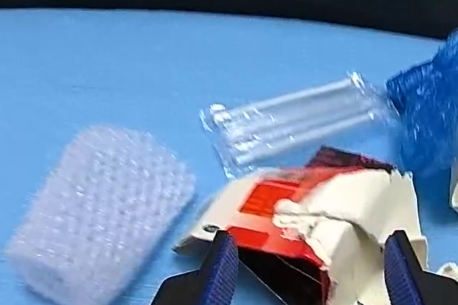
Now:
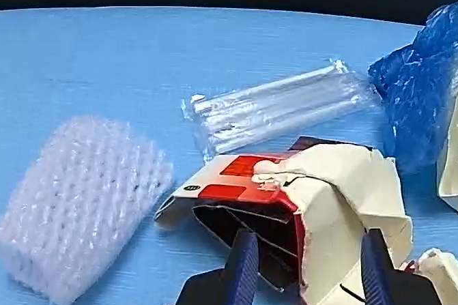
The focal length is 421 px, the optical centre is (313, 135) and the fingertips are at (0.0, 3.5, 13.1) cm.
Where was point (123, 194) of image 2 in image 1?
[147, 206]
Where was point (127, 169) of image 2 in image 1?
[151, 181]
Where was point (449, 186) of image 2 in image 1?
out of view
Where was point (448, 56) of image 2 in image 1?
out of view
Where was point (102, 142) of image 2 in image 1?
[124, 152]
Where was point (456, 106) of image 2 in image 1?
out of view
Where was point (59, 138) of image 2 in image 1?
[80, 147]
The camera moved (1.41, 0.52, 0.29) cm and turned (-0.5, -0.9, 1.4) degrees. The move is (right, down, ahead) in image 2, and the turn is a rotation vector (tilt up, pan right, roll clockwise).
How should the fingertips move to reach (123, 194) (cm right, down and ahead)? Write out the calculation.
In image 1: (147, 206)
Lens distortion: too large to triangulate
Estimated depth ≈ 16.1 cm
Right of the camera ≈ -7.9 cm
Down from the camera ≈ 2.4 cm
From the fingertips = (right, down, depth) - fingertips = (-7.9, 2.4, 16.1) - (0.0, 3.5, 13.1) = (-7.9, -1.1, 3.0) cm
Between the fingers? no
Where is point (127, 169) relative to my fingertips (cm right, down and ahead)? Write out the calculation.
In image 1: (151, 181)
Lens distortion: too large to triangulate
Estimated depth ≈ 16.8 cm
Right of the camera ≈ -7.9 cm
Down from the camera ≈ 1.5 cm
From the fingertips = (right, down, depth) - fingertips = (-7.9, 1.5, 16.8) - (0.0, 3.5, 13.1) = (-7.9, -2.0, 3.7) cm
Between the fingers? no
